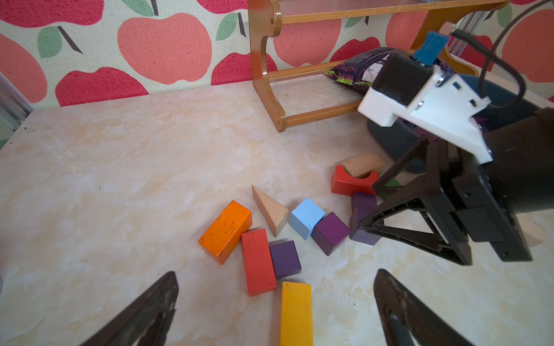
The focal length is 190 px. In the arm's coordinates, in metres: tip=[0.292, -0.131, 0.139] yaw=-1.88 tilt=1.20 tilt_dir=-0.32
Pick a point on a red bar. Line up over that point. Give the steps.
Red bar: pixel (258, 262)
Spot straight below the gripper: (271, 315)
Error right in the picture ≈ -0.015 m
Error up in the picture ≈ 0.043 m
Picture right, in the arm's axes = (cos(yaw), sin(yaw)) = (cos(-1.88), sin(-1.88)) = (-0.304, -0.953)
Picture up, in the arm's axes = (-sin(yaw), cos(yaw)) = (0.953, -0.304)
Move = error right · picture right + error up · picture up = -0.015 · (-0.304, -0.953) + 0.043 · (0.953, -0.304) = (0.046, 0.001) m
Target = tip + move = (0.292, -0.131) + (0.046, 0.001) = (0.338, -0.130) m
Distance to move = √(0.046² + 0.001²) = 0.046 m
Lined up to begin with (within 0.02 m)? 0.046 ≥ 0.02, so no
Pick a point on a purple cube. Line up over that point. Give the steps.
Purple cube: pixel (284, 259)
Spot straight below the gripper: (271, 315)
Error right in the picture ≈ 0.014 m
Error up in the picture ≈ 0.045 m
Picture right, in the arm's axes = (cos(yaw), sin(yaw)) = (cos(-1.88), sin(-1.88)) = (-0.304, -0.953)
Picture up, in the arm's axes = (-sin(yaw), cos(yaw)) = (0.953, -0.304)
Move = error right · picture right + error up · picture up = 0.014 · (-0.304, -0.953) + 0.045 · (0.953, -0.304) = (0.039, -0.027) m
Target = tip + move = (0.292, -0.131) + (0.039, -0.027) = (0.331, -0.158) m
Distance to move = √(0.039² + (-0.027)²) = 0.047 m
Lined up to begin with (within 0.02 m)? 0.047 ≥ 0.02, so no
